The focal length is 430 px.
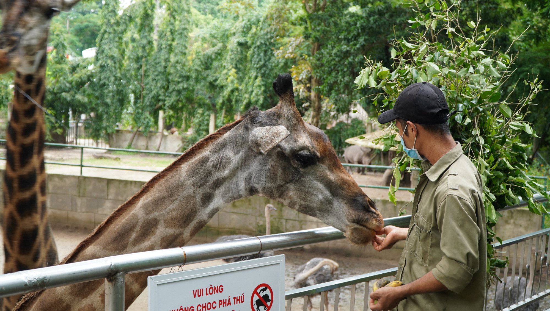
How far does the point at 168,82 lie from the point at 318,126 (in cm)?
828

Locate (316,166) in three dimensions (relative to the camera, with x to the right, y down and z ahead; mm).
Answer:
(253, 70, 2609)

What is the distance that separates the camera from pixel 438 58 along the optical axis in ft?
8.37

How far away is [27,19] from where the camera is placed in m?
1.76

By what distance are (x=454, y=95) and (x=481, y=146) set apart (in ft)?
1.04

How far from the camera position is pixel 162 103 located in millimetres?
19844

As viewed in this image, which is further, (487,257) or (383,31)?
(383,31)

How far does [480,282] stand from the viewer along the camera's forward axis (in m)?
1.81

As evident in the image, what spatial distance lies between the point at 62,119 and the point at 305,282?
14.8 metres

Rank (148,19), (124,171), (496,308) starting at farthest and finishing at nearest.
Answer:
(148,19) > (124,171) > (496,308)

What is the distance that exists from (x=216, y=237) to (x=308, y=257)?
222 centimetres

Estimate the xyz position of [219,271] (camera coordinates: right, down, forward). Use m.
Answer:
(-0.25, 0.51, 1.87)

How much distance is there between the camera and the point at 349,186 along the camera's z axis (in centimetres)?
260

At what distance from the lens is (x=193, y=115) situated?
20594mm

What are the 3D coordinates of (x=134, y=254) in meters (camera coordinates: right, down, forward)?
(-0.56, 0.39, 1.70)

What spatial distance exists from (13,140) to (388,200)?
728cm

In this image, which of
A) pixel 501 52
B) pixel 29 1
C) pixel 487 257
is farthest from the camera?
pixel 501 52

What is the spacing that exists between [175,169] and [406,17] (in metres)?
9.23

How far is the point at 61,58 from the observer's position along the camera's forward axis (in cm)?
1772

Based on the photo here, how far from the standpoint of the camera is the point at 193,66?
19.5m

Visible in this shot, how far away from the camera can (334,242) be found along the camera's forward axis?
369 inches

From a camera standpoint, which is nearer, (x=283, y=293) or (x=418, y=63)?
(x=283, y=293)
